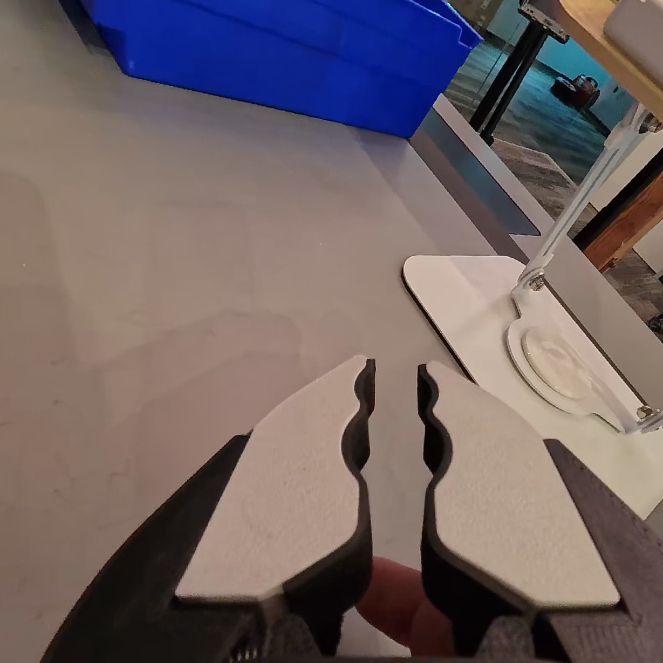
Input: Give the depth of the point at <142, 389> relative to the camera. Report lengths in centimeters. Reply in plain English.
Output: In this image, the depth of the point at <142, 389> is roughly 18 cm.
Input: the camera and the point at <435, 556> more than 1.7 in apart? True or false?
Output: true
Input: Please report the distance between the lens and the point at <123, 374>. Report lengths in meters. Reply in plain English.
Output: The point at <123, 374> is at a depth of 0.18 m.
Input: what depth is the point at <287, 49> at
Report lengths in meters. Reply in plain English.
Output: Measured from the camera, the point at <287, 49> is 0.34 m away.
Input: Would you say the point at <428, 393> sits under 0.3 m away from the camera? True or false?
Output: true
